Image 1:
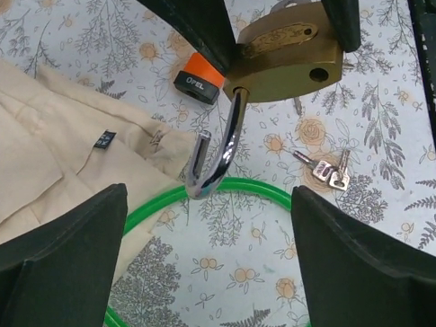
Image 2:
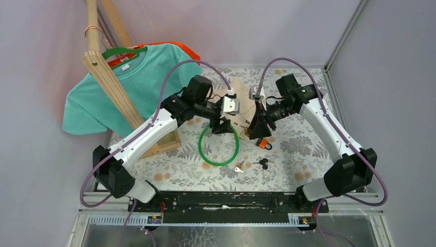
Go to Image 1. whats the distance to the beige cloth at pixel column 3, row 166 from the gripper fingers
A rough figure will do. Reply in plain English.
295 mm in a straight line.

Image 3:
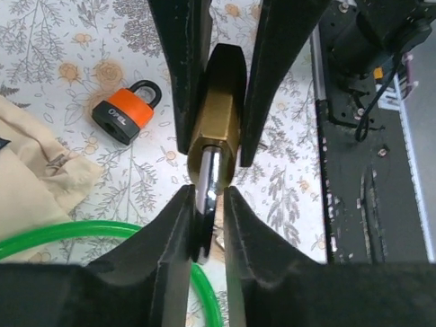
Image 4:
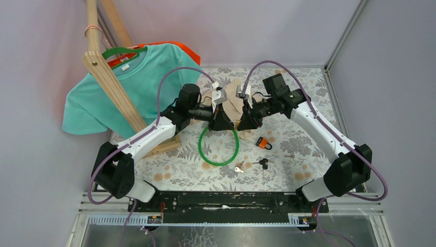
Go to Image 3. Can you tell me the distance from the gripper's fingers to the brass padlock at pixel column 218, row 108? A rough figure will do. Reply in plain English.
That's about 38 mm.

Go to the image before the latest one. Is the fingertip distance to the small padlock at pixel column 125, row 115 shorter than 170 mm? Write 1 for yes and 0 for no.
0

